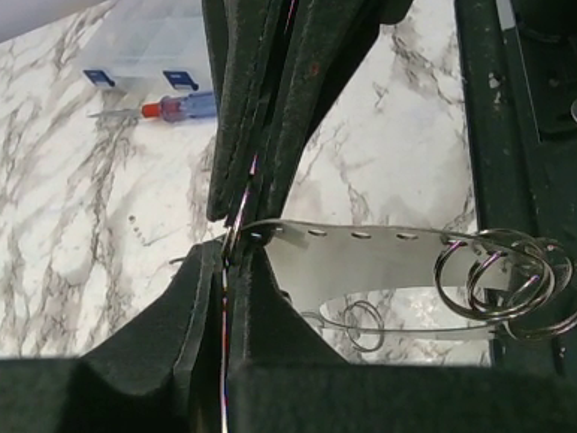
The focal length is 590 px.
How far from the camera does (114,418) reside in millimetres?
45

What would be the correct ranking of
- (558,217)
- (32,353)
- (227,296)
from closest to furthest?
1. (227,296)
2. (558,217)
3. (32,353)

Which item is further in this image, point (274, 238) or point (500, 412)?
point (274, 238)

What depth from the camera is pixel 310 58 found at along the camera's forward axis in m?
0.122

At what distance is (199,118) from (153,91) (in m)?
0.073

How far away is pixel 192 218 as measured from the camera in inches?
17.94

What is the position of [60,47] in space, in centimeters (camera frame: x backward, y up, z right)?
(-72.9, 21.8, -29.4)

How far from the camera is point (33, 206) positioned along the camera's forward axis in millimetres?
557

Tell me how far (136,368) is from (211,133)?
0.440 metres

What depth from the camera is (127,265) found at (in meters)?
0.458

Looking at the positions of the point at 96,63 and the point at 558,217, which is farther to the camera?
the point at 96,63

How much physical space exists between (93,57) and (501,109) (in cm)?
40.1

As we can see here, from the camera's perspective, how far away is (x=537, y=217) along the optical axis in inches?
13.54

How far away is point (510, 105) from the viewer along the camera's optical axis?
1.298ft

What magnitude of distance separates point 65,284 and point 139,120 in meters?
0.175

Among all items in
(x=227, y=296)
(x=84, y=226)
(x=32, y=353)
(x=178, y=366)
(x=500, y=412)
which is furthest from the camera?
(x=84, y=226)

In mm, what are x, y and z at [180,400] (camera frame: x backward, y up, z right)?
(-68, -21, -13)

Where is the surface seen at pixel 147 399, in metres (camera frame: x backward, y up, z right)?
(-0.052, -0.016, -0.012)

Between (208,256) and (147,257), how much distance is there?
33.0cm

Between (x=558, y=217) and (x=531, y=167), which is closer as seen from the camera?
(x=558, y=217)

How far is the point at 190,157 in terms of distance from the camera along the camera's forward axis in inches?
19.56

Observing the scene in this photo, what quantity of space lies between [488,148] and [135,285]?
0.270 meters

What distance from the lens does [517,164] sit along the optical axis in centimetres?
36.9
